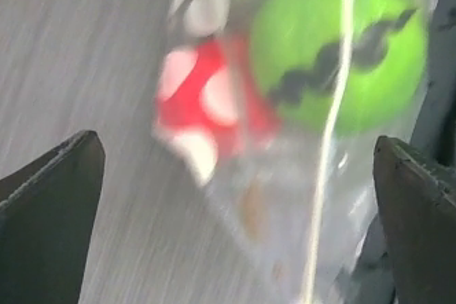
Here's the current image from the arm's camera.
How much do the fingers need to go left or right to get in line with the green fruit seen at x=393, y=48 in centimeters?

Right: 6.2 cm.

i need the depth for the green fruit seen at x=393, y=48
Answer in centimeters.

Around 22.4 cm.

